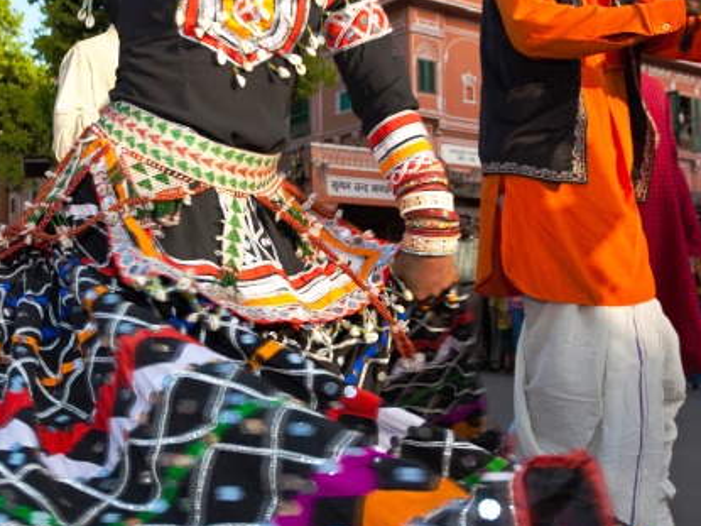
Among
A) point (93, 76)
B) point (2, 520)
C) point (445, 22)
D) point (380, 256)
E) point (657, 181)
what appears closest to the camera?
point (2, 520)

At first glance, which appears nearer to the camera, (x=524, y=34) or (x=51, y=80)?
(x=524, y=34)

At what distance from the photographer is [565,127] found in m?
3.02

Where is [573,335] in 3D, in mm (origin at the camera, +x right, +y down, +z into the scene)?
(587, 198, 2970)

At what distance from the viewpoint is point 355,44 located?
2653 mm

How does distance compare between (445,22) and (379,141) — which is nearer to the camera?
(379,141)

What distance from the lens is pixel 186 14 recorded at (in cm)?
231

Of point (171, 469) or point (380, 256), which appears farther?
point (380, 256)

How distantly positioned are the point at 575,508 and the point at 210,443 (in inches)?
20.8

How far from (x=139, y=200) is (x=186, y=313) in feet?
1.01

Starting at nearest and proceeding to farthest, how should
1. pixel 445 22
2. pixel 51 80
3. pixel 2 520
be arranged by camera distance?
pixel 2 520, pixel 51 80, pixel 445 22

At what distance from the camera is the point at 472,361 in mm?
2430

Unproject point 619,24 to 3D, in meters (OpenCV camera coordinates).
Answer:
(0.66, -0.60, 2.83)

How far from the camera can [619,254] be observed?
2.98 meters

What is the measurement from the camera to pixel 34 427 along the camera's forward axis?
179 centimetres

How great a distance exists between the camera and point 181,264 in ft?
6.78

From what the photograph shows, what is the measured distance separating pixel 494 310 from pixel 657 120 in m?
9.80

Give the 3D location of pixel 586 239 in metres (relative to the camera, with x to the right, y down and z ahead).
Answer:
(0.62, -0.06, 2.97)

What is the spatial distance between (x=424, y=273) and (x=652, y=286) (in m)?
0.95

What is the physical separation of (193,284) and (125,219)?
9.5 inches

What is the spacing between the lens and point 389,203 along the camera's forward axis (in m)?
26.0

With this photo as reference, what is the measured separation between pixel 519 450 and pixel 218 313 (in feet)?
4.43

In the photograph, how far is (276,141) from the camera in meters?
2.45
